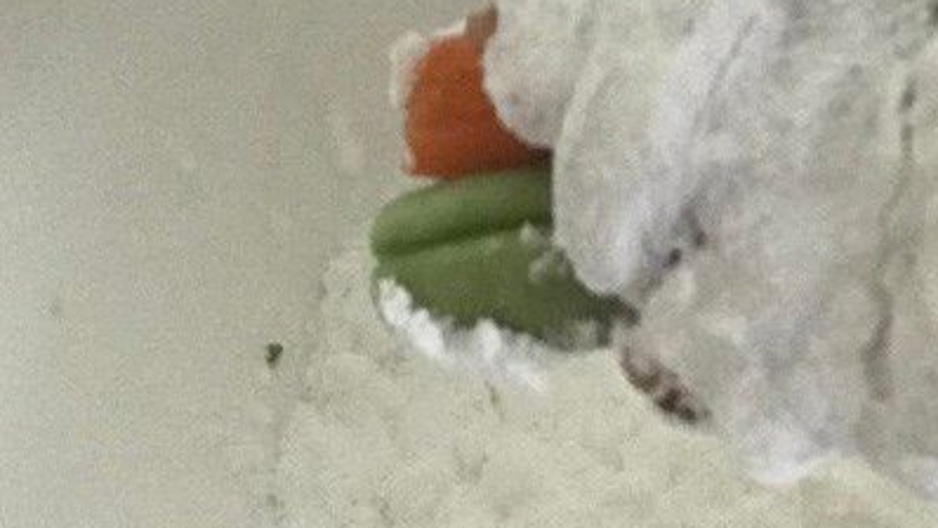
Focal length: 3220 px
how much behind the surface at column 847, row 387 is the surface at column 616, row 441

61 millimetres

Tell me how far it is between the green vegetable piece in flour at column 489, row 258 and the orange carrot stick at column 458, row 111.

10 millimetres

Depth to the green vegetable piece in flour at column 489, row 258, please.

202 millimetres

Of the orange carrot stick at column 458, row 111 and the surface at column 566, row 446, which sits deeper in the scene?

The surface at column 566, row 446

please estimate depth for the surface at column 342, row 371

257 millimetres

